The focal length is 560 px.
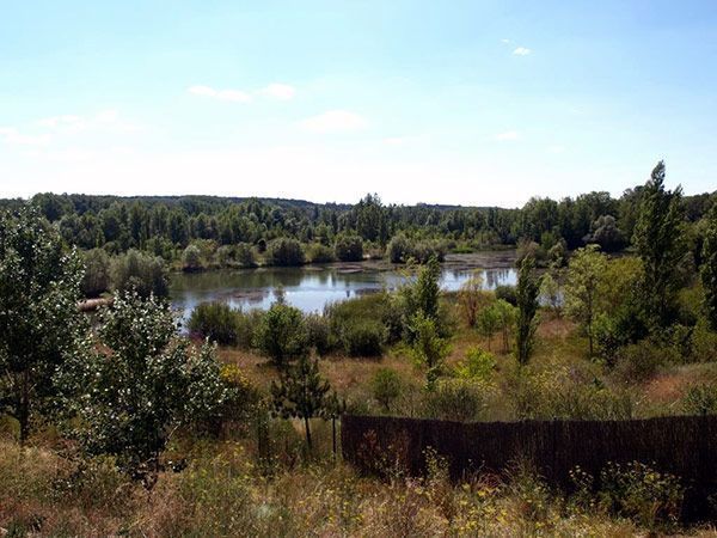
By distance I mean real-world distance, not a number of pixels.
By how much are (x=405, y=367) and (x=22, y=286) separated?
70.0 feet

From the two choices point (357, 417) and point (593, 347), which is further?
point (593, 347)

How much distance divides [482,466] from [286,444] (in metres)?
4.32

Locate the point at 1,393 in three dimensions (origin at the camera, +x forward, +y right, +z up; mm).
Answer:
(9750, -6261, -2192)

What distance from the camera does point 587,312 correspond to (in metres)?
29.1

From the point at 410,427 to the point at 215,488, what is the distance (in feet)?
18.4

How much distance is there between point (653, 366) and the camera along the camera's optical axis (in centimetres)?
1947

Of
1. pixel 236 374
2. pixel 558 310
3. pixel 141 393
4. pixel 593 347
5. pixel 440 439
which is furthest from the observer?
pixel 558 310

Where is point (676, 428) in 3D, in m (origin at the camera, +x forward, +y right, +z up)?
(9.20, 5.27, -2.64)

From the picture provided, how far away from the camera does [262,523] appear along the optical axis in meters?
5.12

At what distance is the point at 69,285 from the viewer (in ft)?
33.5

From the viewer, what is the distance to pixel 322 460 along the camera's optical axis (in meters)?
10.2

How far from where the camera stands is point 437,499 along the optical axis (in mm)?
7523

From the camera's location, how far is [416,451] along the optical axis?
35.3ft

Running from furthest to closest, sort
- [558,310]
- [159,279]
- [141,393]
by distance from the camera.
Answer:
[159,279] > [558,310] > [141,393]

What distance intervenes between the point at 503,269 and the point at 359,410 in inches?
2508

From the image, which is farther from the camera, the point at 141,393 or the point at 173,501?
the point at 141,393

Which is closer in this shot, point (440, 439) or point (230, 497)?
point (230, 497)

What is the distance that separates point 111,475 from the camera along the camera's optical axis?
21.6 feet

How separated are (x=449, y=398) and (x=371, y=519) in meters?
8.34

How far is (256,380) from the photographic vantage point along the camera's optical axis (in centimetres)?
2116

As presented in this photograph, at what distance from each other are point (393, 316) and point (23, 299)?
2783 centimetres

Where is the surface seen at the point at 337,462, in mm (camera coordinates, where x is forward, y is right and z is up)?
(10984, -414, -3816)
